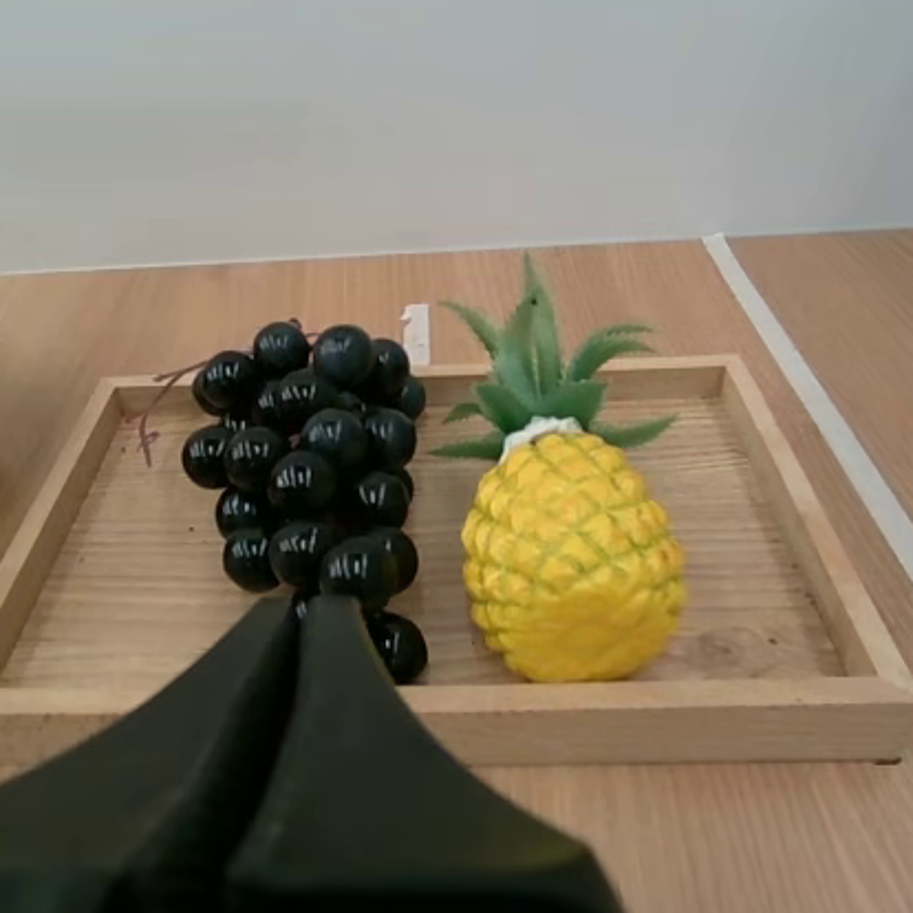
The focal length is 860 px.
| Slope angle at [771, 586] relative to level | 1° |
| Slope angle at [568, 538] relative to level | 19° |
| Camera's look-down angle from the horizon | 40° |
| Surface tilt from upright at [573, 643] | 1° |
